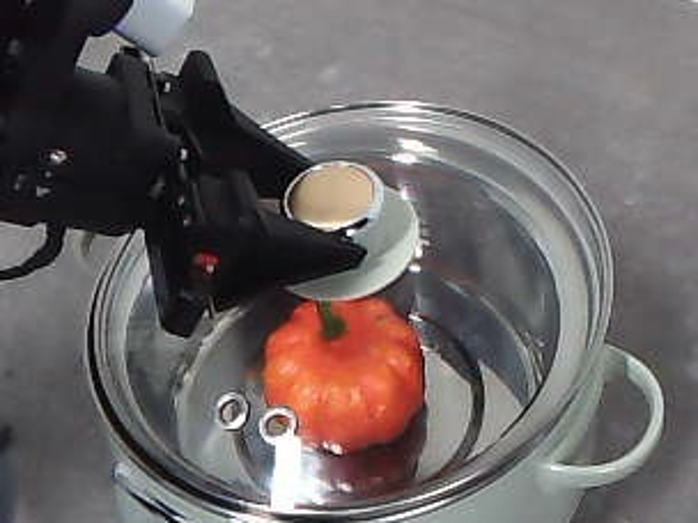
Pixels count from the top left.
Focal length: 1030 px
(1) What is the distance between the camera and the small glossy orange ribbed pumpkin @ (345,368)?
Solution: 49.8 cm
(2) What's the distance to the spot at (366,352) from the camera position?
Solution: 50.3 cm
(3) What distance separates the spot at (161,33) from the camera?
Solution: 35.5 cm
(4) Who's closer to the camera, the spot at (382,368) or the spot at (290,521)?
Solution: The spot at (290,521)
(5) What distance separates the spot at (127,365) from the camera?
Solution: 49.5 cm
